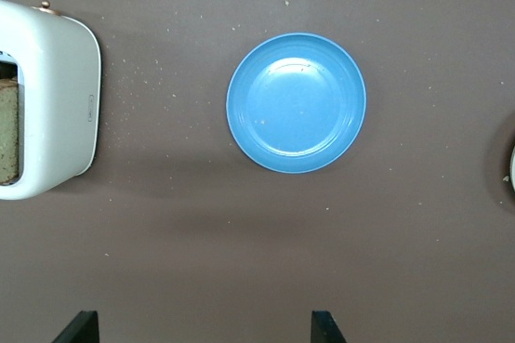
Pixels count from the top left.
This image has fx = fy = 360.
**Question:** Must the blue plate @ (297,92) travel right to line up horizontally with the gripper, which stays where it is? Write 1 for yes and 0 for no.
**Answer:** 0

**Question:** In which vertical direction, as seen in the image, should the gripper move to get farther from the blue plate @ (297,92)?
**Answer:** down

